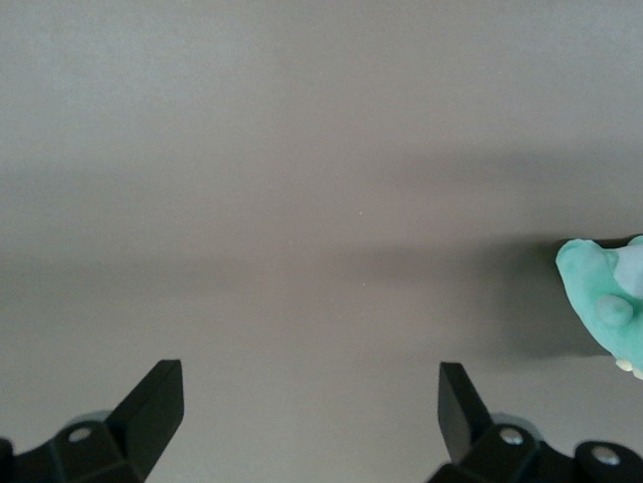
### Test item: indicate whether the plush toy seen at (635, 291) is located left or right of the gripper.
Right

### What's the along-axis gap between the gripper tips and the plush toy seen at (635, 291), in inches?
5.7 in

